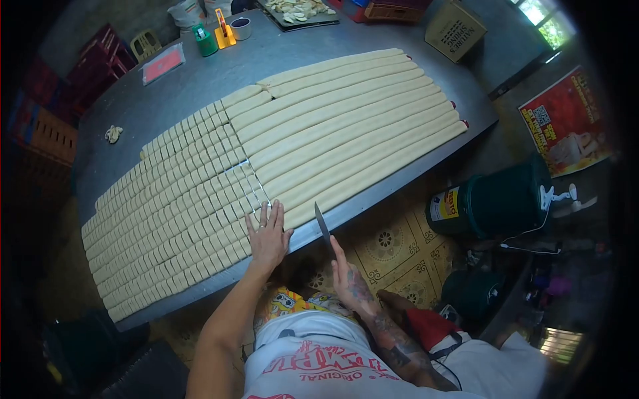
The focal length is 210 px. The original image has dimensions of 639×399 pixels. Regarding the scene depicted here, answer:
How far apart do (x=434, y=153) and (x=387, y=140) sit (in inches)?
8.78

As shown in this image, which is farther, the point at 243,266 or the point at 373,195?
the point at 373,195

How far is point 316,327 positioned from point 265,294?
0.915 feet

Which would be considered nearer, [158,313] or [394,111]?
[158,313]

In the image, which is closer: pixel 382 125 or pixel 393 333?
pixel 393 333

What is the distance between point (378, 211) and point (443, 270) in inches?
30.96

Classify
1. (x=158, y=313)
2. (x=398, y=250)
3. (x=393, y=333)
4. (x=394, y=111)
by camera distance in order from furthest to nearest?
1. (x=398, y=250)
2. (x=394, y=111)
3. (x=158, y=313)
4. (x=393, y=333)

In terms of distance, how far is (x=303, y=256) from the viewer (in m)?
1.286

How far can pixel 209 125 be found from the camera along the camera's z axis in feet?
1.899

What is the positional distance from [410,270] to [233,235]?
4.465ft

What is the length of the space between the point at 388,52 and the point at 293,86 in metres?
0.534

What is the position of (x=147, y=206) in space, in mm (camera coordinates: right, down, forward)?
(-536, 13, 512)

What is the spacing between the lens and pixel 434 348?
1.637 feet

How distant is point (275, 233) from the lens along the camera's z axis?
1.750 ft

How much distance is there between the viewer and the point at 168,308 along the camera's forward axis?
49.1cm

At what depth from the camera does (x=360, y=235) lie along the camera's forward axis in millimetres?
1416

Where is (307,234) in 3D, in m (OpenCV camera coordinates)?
(-0.011, 0.092, 0.592)

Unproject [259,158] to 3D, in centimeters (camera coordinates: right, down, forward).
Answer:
(-15.4, -13.6, 59.6)

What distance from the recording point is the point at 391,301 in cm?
109.1

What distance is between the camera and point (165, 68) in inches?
23.40

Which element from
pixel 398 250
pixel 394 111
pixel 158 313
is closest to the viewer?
pixel 158 313

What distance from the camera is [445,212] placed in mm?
1186

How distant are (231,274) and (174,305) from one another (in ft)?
0.817
